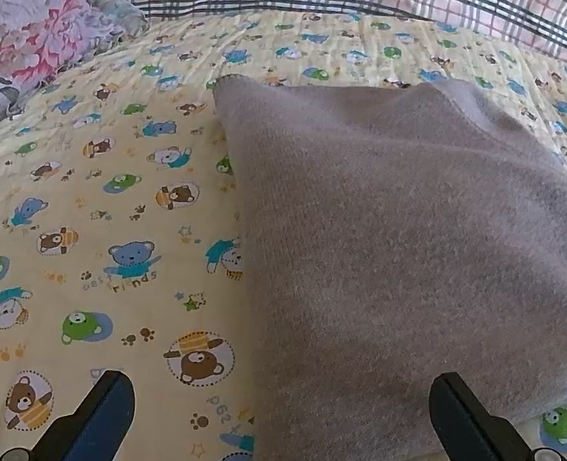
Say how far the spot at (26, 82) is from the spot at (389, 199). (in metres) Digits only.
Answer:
0.464
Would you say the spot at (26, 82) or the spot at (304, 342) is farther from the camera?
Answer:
spot at (26, 82)
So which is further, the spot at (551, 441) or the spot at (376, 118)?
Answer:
spot at (376, 118)
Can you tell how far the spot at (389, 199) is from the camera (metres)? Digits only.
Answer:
0.166
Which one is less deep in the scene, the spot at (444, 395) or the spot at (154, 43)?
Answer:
spot at (444, 395)
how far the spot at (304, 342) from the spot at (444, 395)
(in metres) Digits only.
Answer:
0.052
